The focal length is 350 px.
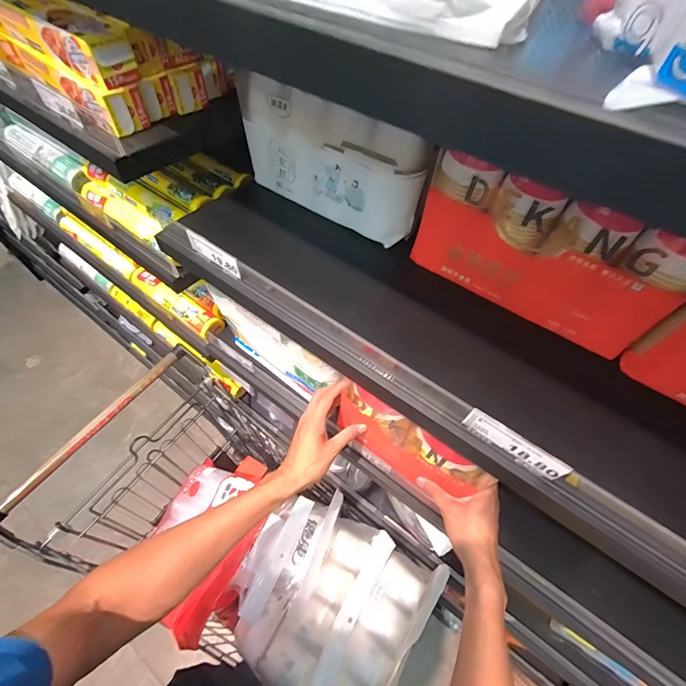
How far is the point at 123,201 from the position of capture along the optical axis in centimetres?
58.7

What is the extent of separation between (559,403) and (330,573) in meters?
0.517

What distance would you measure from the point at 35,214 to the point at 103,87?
99.8 cm

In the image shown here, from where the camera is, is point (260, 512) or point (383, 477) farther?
point (383, 477)

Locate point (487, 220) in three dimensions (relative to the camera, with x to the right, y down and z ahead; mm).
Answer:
(162, -137, 388)

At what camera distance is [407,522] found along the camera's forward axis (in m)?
0.761

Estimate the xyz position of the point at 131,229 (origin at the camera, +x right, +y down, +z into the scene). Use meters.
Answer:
(-0.362, -0.194, 0.594)

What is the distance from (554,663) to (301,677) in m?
0.640

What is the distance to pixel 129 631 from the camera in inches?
14.20

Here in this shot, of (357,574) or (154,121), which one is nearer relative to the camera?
(154,121)

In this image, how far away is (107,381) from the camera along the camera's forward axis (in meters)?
1.763

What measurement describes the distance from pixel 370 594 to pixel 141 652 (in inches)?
15.05

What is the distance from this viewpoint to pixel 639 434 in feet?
1.697

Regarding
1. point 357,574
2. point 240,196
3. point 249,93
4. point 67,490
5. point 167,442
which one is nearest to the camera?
point 249,93

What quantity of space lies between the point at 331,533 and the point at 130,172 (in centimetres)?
68.6

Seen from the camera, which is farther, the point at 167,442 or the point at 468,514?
the point at 167,442

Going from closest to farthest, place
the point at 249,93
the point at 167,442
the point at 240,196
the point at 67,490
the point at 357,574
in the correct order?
the point at 249,93, the point at 240,196, the point at 357,574, the point at 167,442, the point at 67,490

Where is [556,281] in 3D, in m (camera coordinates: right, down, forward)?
(0.232, -0.067, 0.377)

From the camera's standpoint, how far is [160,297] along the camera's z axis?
766 mm

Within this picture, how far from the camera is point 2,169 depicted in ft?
3.261

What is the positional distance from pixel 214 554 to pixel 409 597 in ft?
1.410

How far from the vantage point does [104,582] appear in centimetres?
35.8

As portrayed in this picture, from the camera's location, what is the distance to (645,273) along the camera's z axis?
0.322m
